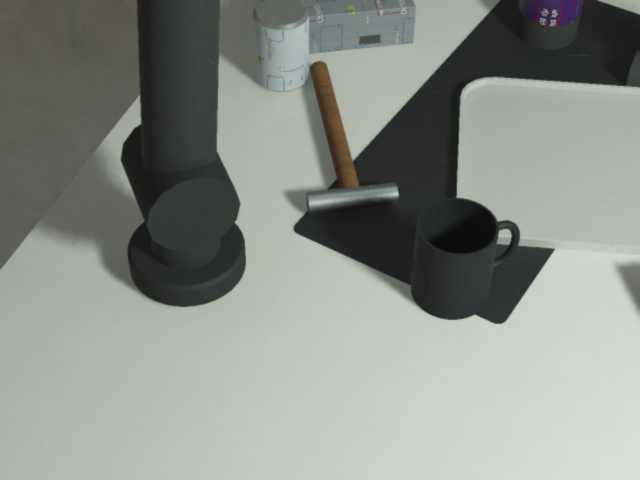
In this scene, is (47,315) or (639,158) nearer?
(47,315)

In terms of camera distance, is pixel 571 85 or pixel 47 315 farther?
pixel 571 85

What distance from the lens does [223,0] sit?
5.824 ft

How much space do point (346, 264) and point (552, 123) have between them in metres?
0.375

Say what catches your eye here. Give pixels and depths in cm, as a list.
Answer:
- hammer [342, 158]: 149.0 cm

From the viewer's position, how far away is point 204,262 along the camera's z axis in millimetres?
1346

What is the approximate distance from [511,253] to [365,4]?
0.485m

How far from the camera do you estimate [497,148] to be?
1.540 metres

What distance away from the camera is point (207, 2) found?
111.2cm

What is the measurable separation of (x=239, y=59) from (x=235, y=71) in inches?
1.09

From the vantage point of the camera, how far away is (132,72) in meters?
2.849

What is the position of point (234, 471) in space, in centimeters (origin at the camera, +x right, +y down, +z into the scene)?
(-8.6, 23.3, 119.8)

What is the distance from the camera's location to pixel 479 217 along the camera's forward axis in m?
1.330

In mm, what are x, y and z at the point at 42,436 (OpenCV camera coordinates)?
(-286, 202, 1226)

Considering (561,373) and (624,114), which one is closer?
(561,373)

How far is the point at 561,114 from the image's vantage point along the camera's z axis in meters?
1.589

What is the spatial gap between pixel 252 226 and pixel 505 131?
36.9 centimetres

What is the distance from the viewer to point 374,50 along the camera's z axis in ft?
5.549
